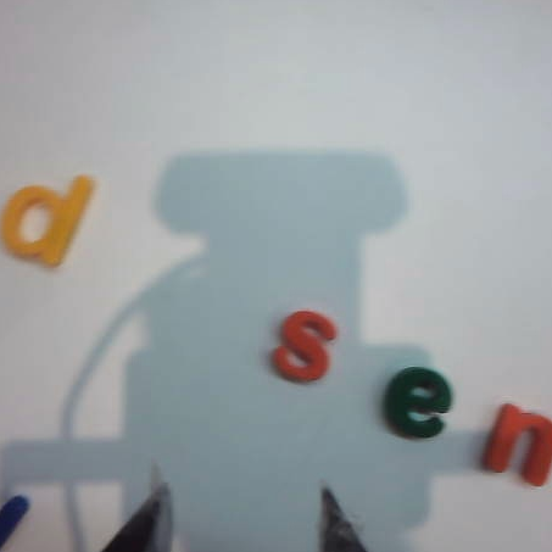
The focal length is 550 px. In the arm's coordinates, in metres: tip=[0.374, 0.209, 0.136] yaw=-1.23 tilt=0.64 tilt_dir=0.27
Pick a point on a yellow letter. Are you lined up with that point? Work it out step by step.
Yellow letter: pixel (66, 208)
Where the gripper would land if it went straight down: (259, 415)
Offset right in the picture ~ -0.065 m
Offset up in the picture ~ 0.070 m
Picture right, in the arm's axes = (cos(yaw), sin(yaw)) = (cos(-1.23), sin(-1.23)) = (0.334, -0.942)
Picture up, in the arm's axes = (-sin(yaw), cos(yaw)) = (0.942, 0.334)
Move = offset right * picture right + offset up * picture up = -0.065 * (0.334, -0.942) + 0.070 * (0.942, 0.334) = (0.044, 0.085) m
New position = tip + move = (0.374, 0.209) + (0.044, 0.085) = (0.418, 0.294) m
Length of the move = sqrt(0.044**2 + 0.085**2) = 0.096 m
Lined up (within 0.02 m)? 0.096 >= 0.02, so no
